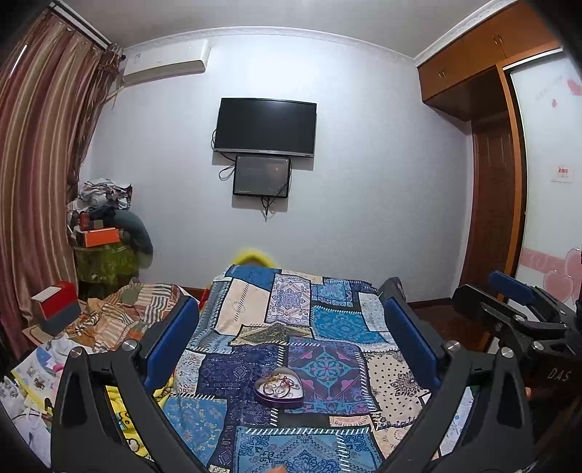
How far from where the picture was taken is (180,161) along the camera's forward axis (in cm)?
152.9

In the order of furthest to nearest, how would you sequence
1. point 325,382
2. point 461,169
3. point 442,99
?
1. point 461,169
2. point 442,99
3. point 325,382

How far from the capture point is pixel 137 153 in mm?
1467

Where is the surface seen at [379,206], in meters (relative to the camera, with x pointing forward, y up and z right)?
(1.727, 0.232, 0.716)

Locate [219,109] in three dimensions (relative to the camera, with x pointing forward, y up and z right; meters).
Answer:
(1.428, 0.938, -0.540)

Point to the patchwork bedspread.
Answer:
[327, 328]

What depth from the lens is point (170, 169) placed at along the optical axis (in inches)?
60.23

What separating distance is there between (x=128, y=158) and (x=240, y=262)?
1.35m

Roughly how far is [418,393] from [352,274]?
148.8 cm

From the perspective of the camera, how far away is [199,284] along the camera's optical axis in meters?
1.70

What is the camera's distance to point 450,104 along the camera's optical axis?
1.46 meters

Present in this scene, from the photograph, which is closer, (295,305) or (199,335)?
(199,335)

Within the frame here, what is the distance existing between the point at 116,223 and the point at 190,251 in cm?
64.4

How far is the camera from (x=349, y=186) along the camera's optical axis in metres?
1.68

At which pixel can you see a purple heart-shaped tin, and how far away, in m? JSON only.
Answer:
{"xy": [279, 389], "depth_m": 0.365}

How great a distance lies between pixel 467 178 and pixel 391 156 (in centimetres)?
103.6

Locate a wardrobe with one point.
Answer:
(549, 133)

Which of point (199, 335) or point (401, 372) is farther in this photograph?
point (199, 335)

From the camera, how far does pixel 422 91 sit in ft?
5.19

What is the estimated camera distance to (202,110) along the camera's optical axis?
1.48m
